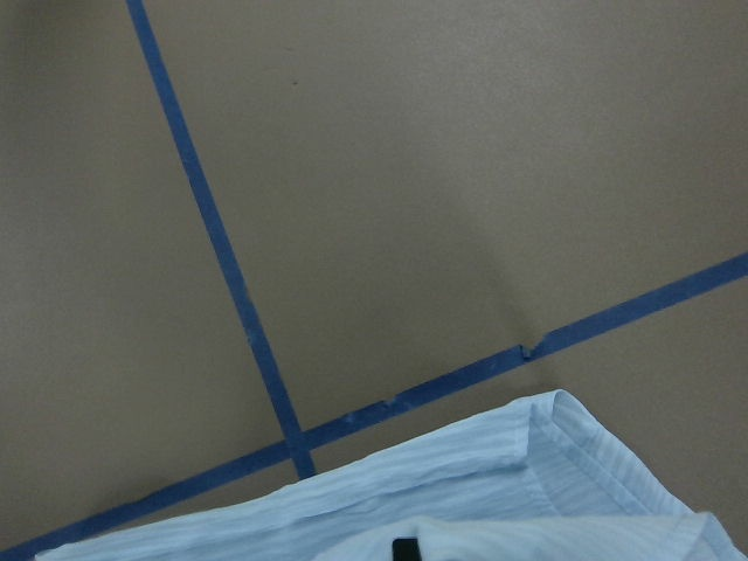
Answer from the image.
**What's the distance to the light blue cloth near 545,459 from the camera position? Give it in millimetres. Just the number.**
255

